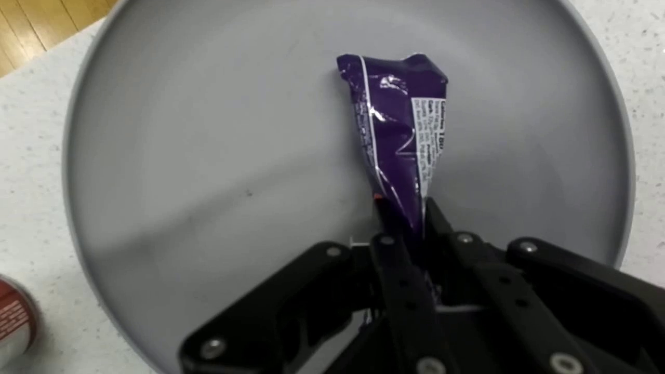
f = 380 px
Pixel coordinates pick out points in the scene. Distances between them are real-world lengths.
d(point (639,186), point (73,323)): 31.6 centimetres
point (45,37) distance from lens: 105.7 centimetres
depth to point (40,147): 20.2 centimetres
more distant of point (639,186) / point (463,236): point (639,186)
